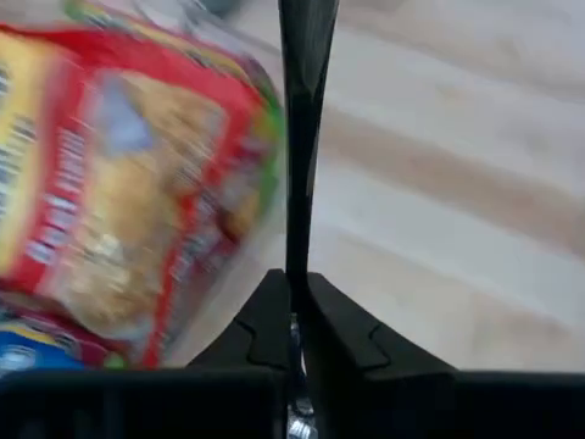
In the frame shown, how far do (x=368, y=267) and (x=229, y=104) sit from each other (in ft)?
0.452

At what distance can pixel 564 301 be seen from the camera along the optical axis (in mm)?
248

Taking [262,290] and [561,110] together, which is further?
[561,110]

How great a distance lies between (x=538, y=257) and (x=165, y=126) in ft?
0.767

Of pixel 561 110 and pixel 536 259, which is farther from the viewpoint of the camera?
pixel 561 110

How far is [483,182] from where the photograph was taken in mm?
272

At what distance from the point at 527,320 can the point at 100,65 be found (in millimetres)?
262

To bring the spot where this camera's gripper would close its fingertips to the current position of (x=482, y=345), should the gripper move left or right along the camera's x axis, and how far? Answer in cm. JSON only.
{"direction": "right", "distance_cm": 10.8}

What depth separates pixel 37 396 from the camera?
3.2cm

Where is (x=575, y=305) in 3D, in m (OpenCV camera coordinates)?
(0.167, 0.051, 0.247)

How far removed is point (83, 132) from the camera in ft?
0.476

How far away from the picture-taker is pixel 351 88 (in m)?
0.296

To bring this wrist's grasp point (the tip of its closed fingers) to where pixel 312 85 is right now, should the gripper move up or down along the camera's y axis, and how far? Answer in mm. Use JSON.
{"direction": "up", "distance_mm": 45}

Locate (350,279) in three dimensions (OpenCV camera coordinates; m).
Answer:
(0.035, 0.038, 0.251)

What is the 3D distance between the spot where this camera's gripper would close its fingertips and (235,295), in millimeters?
146

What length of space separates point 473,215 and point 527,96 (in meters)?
0.101

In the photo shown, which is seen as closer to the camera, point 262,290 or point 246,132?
point 262,290

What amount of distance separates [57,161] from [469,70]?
283mm

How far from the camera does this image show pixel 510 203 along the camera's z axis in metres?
0.268

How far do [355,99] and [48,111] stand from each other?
20.9cm

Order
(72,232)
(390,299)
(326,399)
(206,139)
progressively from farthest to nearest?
(390,299), (206,139), (72,232), (326,399)

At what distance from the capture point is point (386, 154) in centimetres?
27.9

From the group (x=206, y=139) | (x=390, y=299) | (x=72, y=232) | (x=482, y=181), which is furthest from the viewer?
(x=482, y=181)

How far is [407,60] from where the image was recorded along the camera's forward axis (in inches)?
11.95

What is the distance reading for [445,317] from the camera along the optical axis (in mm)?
244

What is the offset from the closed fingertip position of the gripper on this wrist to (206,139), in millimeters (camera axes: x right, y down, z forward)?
(-38, -53, 55)

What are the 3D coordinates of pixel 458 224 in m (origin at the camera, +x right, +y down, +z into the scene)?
(0.106, 0.004, 0.263)
